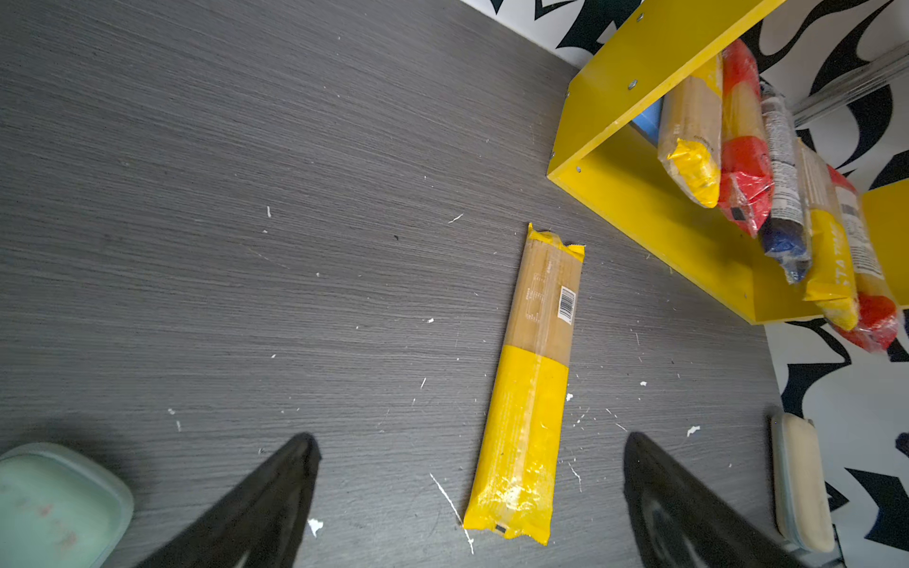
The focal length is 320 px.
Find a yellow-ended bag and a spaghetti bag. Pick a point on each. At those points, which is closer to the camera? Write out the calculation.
Yellow-ended bag: pixel (509, 507), depth ≈ 29.5 cm
Spaghetti bag: pixel (692, 103), depth ≈ 33.2 cm
Compare the depths: 29.5 < 33.2
Closer: yellow-ended bag
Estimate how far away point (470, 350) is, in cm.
34.0
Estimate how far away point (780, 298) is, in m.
0.575
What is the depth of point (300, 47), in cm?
33.8
